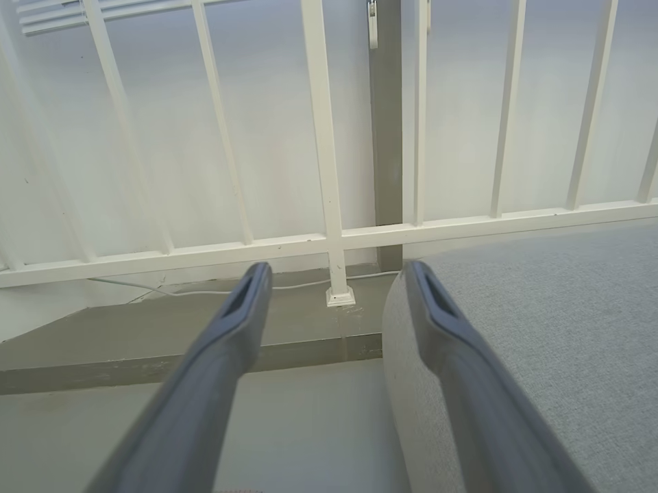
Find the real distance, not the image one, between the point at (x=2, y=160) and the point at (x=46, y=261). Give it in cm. 27 cm
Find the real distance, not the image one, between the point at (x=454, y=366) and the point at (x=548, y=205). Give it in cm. 120 cm
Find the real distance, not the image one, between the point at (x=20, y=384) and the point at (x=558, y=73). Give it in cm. 157 cm
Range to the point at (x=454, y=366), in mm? 75 mm
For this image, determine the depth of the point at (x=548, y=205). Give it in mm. 1060 mm
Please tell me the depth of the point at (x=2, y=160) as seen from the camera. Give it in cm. 75 cm
